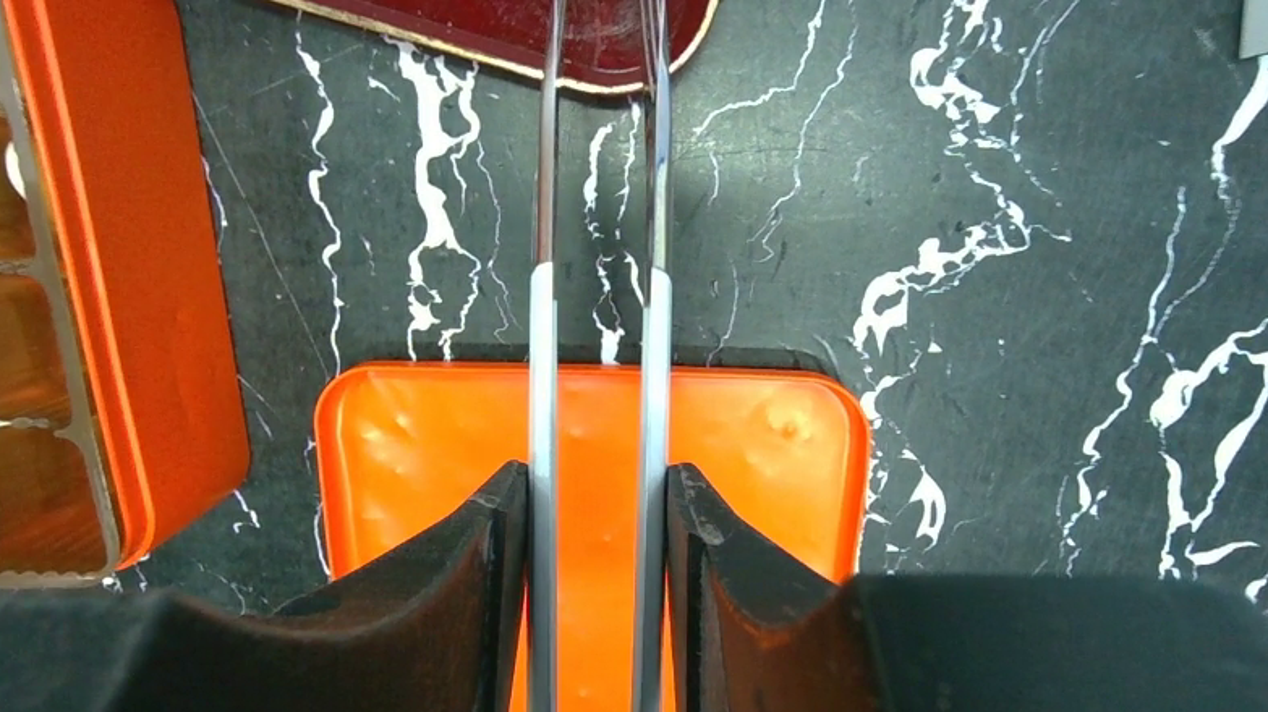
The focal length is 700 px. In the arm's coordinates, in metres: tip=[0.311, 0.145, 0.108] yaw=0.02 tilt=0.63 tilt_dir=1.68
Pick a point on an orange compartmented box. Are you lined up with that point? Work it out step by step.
Orange compartmented box: at (96, 432)
Spot straight below the gripper: (625, 381)
Offset right in the picture ≈ -0.138 m
Offset up in the picture ≈ 0.000 m
Picture right, in the arm's axes = (cos(yaw), sin(yaw)) = (cos(0.02), sin(0.02)) = (1.000, 0.020)
Picture up, in the arm's axes = (-sin(yaw), cos(yaw)) = (-0.020, 1.000)
Move = offset right * picture right + offset up * picture up = -0.138 * (1.000, 0.020) + 0.000 * (-0.020, 1.000) = (-0.138, -0.003) m
New position = tip + move = (0.311, 0.145) + (-0.138, -0.003) = (0.173, 0.142) m
Length of the move = sqrt((-0.138)^2 + (-0.003)^2) = 0.138 m
Lined up (within 0.02 m)? 0.138 >= 0.02, so no
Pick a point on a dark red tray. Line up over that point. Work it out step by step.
Dark red tray: at (444, 31)
Spot straight below the gripper: (625, 381)
Offset right in the picture ≈ -0.053 m
Offset up in the picture ≈ 0.108 m
Picture right, in the arm's axes = (cos(yaw), sin(yaw)) = (cos(0.02), sin(0.02)) = (1.000, 0.020)
Picture up, in the arm's axes = (-sin(yaw), cos(yaw)) = (-0.020, 1.000)
Move = offset right * picture right + offset up * picture up = -0.053 * (1.000, 0.020) + 0.108 * (-0.020, 1.000) = (-0.055, 0.107) m
New position = tip + move = (0.311, 0.145) + (-0.055, 0.107) = (0.256, 0.252) m
Length of the move = sqrt((-0.055)^2 + 0.107^2) = 0.120 m
Lined up already (within 0.02 m)? 0.120 >= 0.02, so no
